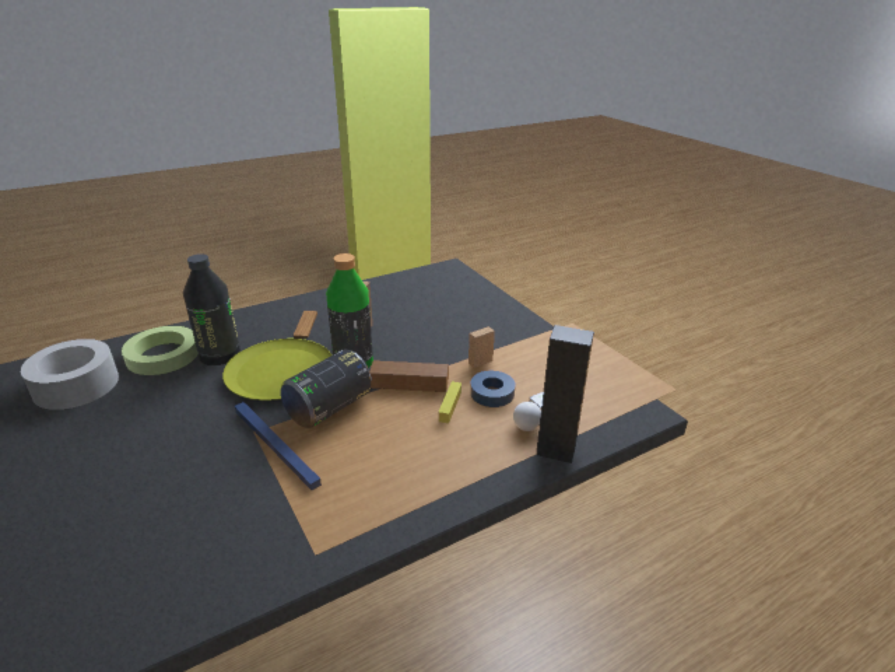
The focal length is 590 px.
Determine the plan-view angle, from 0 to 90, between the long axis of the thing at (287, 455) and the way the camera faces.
43°

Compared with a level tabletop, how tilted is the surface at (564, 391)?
90°

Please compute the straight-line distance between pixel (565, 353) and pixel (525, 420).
14.9 centimetres

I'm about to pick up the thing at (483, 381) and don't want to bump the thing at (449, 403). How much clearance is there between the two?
1.3 centimetres

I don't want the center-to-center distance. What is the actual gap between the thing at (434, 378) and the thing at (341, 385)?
1.7 centimetres

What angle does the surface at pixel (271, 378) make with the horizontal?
0°

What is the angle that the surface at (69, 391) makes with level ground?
90°

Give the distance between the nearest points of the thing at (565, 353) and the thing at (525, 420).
1.0 centimetres

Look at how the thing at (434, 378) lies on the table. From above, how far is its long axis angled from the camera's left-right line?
4°

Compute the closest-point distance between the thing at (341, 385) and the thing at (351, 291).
2.7 centimetres

